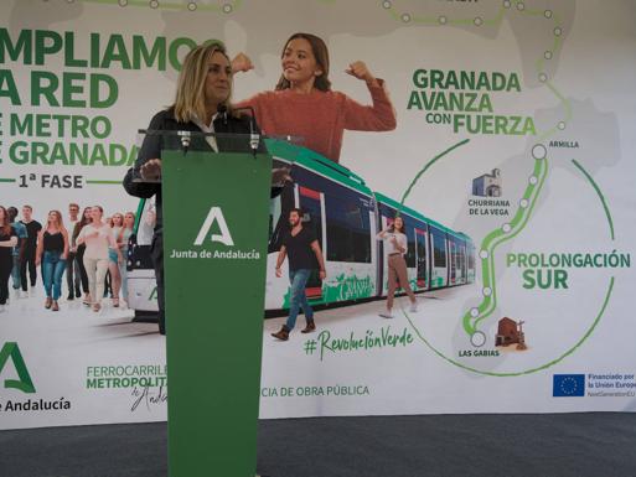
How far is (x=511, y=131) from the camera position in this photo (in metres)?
4.53

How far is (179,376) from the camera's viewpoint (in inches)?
83.7

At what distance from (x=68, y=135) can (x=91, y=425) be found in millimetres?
1739

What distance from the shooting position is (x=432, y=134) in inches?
175

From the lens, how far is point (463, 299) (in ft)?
14.6

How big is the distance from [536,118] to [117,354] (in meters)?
3.14

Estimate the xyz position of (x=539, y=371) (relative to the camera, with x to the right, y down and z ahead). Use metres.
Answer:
(1.48, 0.88, 4.46)

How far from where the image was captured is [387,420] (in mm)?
4102

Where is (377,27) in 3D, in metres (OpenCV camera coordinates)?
(0.39, -1.38, 4.38)

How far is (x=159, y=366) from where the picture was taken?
404 centimetres

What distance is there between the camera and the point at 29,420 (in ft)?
12.7

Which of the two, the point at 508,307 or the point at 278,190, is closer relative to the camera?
the point at 278,190

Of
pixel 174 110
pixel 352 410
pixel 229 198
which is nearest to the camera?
pixel 229 198

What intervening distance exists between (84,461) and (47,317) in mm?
1122

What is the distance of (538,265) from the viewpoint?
4.52 meters

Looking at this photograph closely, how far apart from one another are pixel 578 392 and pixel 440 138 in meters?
1.93

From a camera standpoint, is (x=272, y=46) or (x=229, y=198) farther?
(x=272, y=46)

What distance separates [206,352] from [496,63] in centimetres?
326

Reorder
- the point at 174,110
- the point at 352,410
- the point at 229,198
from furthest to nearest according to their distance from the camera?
the point at 352,410, the point at 174,110, the point at 229,198

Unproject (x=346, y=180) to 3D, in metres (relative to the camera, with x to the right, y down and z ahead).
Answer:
(0.18, -0.37, 4.27)

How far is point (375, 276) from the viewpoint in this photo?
14.2 ft

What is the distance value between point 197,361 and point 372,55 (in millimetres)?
2849

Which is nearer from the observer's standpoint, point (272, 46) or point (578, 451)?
point (578, 451)
